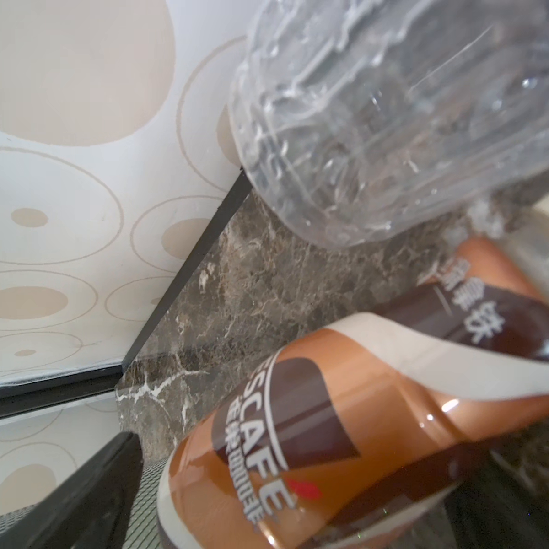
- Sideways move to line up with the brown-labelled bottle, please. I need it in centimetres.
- right: 2.0 cm
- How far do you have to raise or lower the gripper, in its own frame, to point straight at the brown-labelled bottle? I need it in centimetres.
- up: 3.1 cm
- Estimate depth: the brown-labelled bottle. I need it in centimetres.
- 7.0 cm
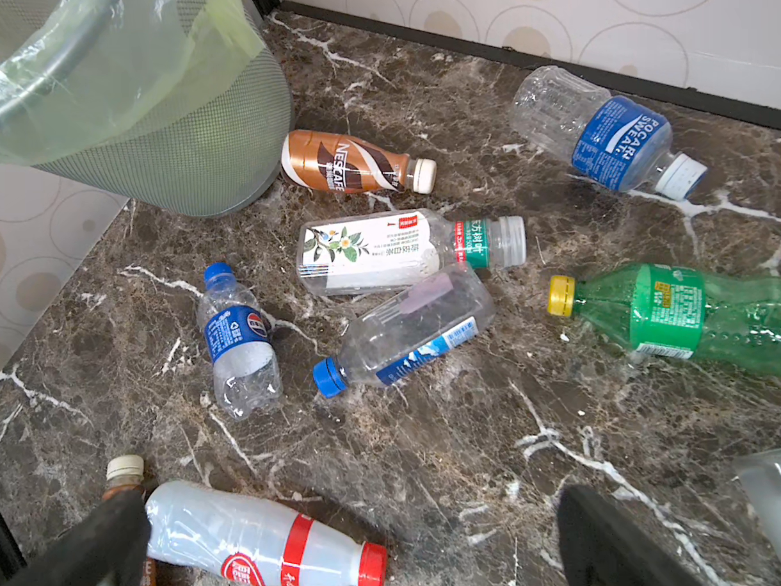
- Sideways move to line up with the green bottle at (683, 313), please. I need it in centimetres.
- right: 22.5 cm
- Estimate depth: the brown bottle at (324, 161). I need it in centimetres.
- 44.5 cm
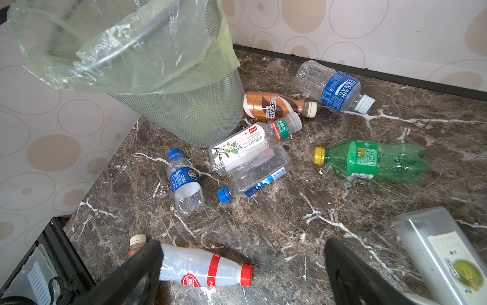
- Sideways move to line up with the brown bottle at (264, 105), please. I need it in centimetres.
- right: 5.1 cm
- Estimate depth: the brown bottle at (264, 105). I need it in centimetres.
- 37.5 cm
